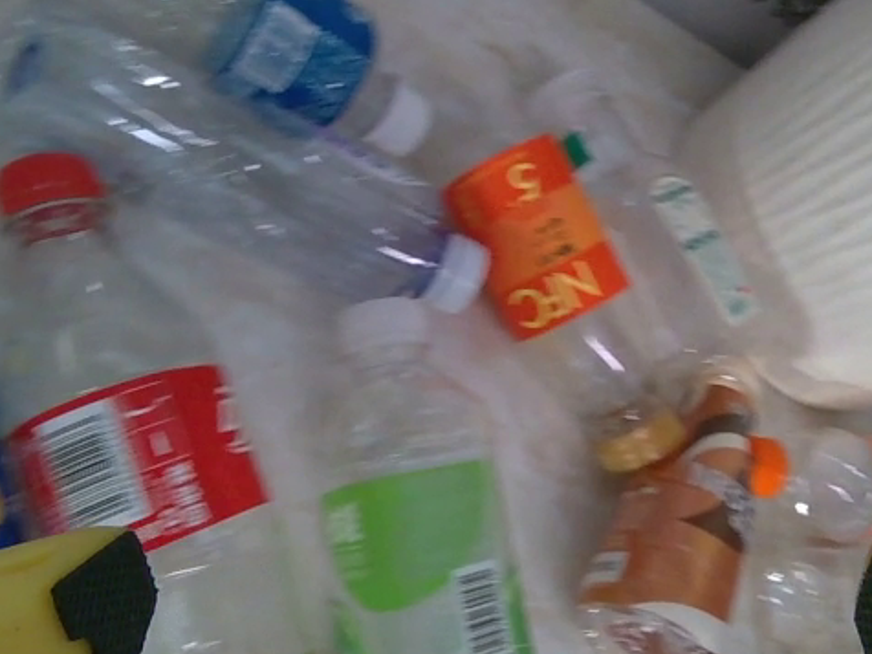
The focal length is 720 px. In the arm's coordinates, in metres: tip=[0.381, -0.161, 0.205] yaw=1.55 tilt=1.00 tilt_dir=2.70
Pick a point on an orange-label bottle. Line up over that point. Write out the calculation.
Orange-label bottle: at (519, 204)
Spot straight below the gripper: (238, 597)
Offset right in the picture ≈ 0.090 m
Offset up in the picture ≈ 0.154 m
Picture right, in the arm's axes = (cos(yaw), sin(yaw)) = (cos(1.55), sin(1.55)) = (0.021, 1.000)
Picture up, in the arm's axes = (-sin(yaw), cos(yaw)) = (-1.000, 0.021)
Move = offset right * picture right + offset up * picture up = 0.090 * (0.021, 1.000) + 0.154 * (-1.000, 0.021) = (-0.152, 0.093) m
New position = tip + move = (0.381, -0.161) + (-0.152, 0.093) = (0.229, -0.068) m
Distance to move = sqrt((-0.152)^2 + 0.093^2) = 0.178 m
Lined up before the move (within 0.02 m)? 0.178 >= 0.02, so no
